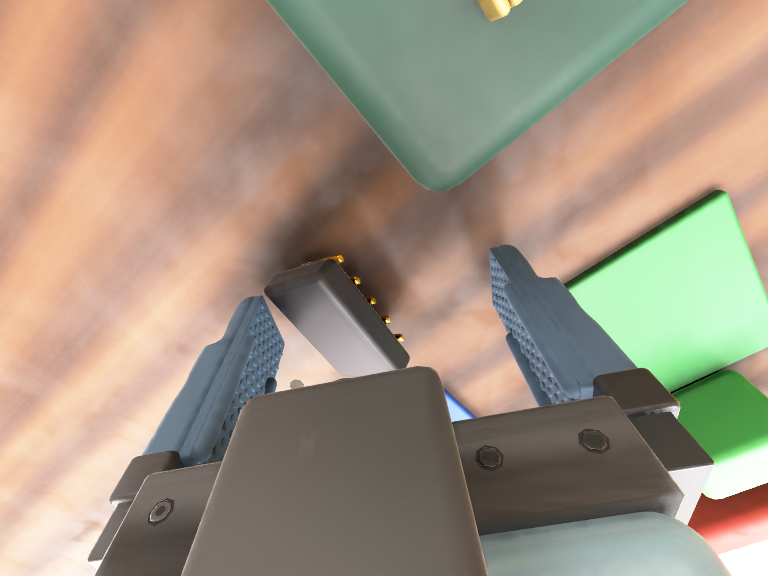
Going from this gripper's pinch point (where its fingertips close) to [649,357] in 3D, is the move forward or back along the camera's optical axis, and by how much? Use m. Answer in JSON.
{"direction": "forward", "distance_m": 0.030}

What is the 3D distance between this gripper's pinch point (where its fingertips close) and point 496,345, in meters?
0.073

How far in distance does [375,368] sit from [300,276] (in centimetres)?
5.2

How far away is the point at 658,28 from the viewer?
12.1 cm

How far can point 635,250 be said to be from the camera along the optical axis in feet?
0.514

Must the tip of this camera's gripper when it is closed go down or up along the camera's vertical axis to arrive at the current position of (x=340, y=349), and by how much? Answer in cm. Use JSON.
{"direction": "down", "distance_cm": 2.2}

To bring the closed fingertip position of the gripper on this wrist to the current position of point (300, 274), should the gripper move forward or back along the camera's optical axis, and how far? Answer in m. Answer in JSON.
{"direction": "back", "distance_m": 0.018}

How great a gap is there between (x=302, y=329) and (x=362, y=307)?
0.116ft

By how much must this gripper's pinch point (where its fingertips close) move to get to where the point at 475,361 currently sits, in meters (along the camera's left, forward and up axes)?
(-0.051, 0.038, -0.035)

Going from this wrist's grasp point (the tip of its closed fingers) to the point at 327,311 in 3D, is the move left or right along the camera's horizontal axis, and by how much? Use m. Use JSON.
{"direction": "left", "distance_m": 0.020}

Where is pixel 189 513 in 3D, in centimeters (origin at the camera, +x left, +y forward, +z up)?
(3.5, 6.7, -4.1)

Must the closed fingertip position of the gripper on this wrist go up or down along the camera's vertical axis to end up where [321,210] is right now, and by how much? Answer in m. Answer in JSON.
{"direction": "up", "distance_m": 0.037}

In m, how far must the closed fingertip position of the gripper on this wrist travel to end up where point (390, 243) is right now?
0.025

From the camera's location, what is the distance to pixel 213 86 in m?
0.129

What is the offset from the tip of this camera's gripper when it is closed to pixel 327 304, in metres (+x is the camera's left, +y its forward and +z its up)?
(0.020, -0.020, -0.002)

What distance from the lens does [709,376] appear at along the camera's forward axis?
7.62 inches

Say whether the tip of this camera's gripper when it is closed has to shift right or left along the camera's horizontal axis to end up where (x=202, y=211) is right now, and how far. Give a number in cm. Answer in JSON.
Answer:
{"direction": "left", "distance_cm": 7.4}

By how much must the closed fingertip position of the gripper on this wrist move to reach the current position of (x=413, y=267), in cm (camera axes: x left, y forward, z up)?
(-1.5, 0.8, 1.4)

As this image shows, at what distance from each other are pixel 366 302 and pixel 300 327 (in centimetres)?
3.6

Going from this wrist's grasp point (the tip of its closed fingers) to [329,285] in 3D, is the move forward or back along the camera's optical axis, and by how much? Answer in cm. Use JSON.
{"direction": "back", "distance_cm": 2.6}
